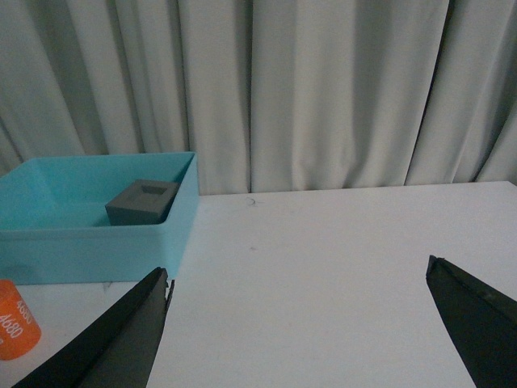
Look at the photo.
Operator: Gripper needs to face the orange cylinder. What's the shift across and up/down?
A) left: 271 mm, then up: 233 mm
B) right: 271 mm, then down: 233 mm
C) right: 271 mm, then up: 233 mm
D) left: 271 mm, then down: 233 mm
Robot: D) left: 271 mm, then down: 233 mm
